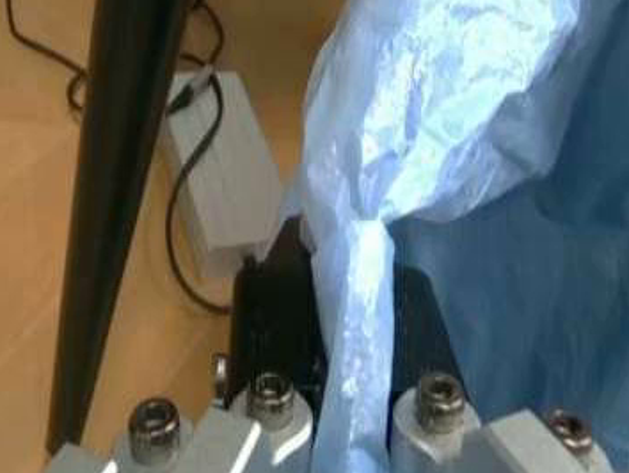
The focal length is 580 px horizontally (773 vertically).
Can you tell how far the point at [382, 150] is from the camera? Answer in centimeters. Answer: 10.1 centimeters
Can you tell how far the point at [553, 22] is from the camera? Answer in centimeters. Answer: 12.1 centimeters
Can you tell how far the point at [194, 271] is from the camera? Answer in centimeters. Answer: 69.4 centimeters
Can you tell how far the point at [295, 22] is from the camera? Answer in centimeters. Answer: 108.2 centimeters
